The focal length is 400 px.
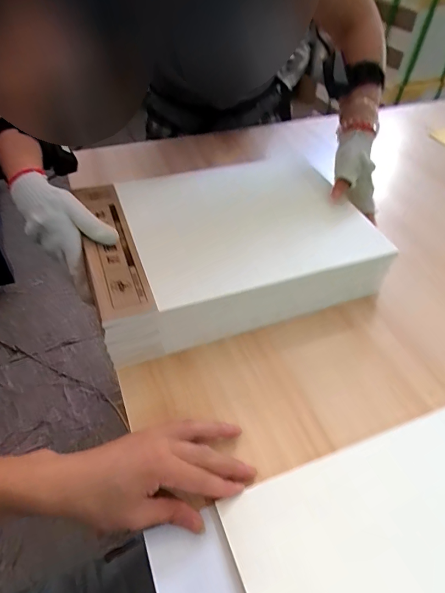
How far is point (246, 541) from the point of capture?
35.6 centimetres

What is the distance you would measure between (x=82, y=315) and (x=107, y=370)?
0.791 ft

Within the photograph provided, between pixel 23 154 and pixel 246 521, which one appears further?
pixel 23 154

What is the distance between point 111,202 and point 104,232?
0.263 ft

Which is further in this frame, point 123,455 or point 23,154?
point 23,154

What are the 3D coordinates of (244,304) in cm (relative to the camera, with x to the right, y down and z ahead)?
(2.6, 0.9, 46.8)

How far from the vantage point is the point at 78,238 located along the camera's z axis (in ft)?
1.590

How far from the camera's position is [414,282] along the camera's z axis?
2.023ft

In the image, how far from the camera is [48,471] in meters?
0.325

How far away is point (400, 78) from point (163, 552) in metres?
1.999

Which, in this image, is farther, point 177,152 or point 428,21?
point 428,21

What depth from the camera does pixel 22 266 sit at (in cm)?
168.7

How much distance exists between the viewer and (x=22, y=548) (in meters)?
1.009

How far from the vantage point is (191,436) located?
15.24 inches

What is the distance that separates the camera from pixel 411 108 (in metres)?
1.028

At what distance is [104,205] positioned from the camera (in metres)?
0.556

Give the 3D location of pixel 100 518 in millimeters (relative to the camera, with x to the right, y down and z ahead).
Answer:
(-96, 175, 314)

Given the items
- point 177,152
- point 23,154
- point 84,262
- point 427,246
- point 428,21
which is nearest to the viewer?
point 84,262

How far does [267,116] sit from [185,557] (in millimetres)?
897

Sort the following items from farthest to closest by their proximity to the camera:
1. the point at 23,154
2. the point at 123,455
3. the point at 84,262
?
the point at 23,154 → the point at 84,262 → the point at 123,455

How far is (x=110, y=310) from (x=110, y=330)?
0.067 ft

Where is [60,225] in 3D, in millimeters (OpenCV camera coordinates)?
(-195, -85, 480)

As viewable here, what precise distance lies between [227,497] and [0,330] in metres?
1.418
